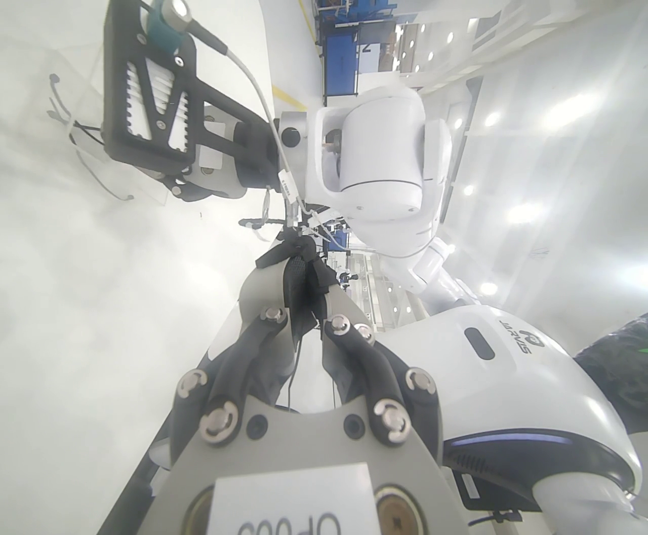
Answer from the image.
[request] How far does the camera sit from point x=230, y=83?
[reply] Roughly 448 mm
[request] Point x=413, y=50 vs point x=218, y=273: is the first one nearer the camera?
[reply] No
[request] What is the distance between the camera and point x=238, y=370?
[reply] Roughly 73 mm
